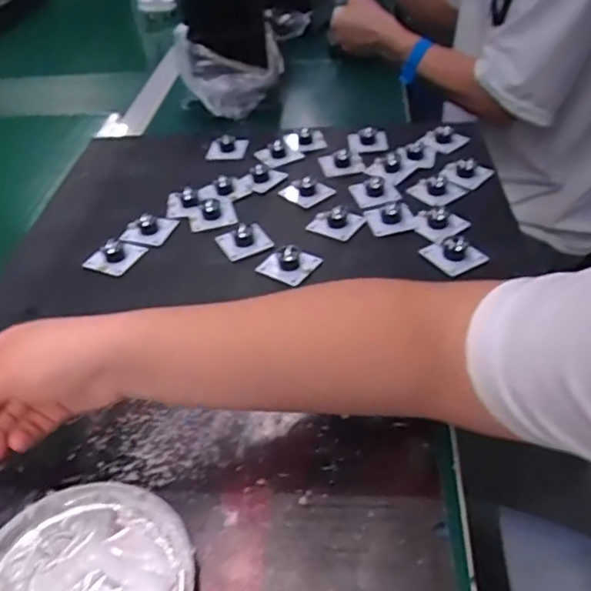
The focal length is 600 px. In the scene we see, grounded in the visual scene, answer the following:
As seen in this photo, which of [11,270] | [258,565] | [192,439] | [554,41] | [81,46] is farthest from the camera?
[81,46]

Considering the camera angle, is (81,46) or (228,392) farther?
(81,46)

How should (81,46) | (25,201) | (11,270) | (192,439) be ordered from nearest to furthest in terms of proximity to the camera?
(192,439)
(11,270)
(25,201)
(81,46)

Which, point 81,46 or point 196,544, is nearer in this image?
point 196,544

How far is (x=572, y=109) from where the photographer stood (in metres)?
0.781

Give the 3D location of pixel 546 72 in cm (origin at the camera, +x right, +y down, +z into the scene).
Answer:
(30.6, -27.2, 73.0)

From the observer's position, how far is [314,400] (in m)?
0.359

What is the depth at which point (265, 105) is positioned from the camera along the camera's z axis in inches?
31.96

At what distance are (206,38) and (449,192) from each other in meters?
0.377

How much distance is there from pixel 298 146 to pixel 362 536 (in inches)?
18.78

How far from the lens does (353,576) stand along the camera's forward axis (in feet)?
1.103

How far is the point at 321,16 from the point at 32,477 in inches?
35.30

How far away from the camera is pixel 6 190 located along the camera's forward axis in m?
0.870

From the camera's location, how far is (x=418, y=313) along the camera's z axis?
0.340 metres

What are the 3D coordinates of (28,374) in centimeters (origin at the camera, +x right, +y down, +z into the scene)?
(-15.1, 4.4, 33.8)

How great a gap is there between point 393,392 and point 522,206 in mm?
652

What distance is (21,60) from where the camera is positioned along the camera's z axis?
4.823 ft

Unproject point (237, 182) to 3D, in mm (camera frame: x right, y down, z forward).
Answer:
(-63, -123, 653)

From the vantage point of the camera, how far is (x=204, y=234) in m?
0.588

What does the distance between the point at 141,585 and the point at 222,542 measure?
0.166 feet

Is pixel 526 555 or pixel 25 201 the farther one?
pixel 25 201

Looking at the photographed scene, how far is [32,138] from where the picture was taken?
0.832 metres

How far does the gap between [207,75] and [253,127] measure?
89 mm
